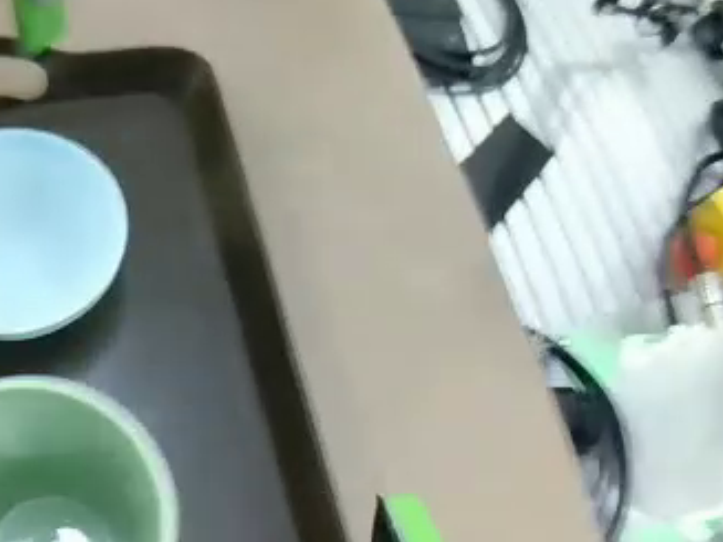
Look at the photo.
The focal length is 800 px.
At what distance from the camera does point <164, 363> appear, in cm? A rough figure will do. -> 41 cm
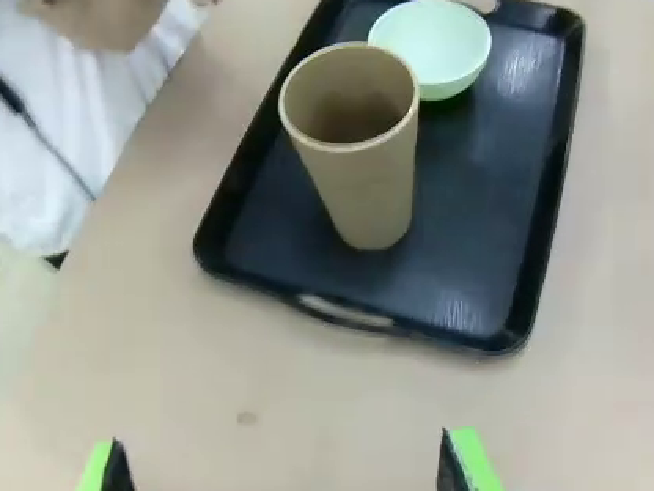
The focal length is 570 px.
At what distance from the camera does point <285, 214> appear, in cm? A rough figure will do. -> 51 cm
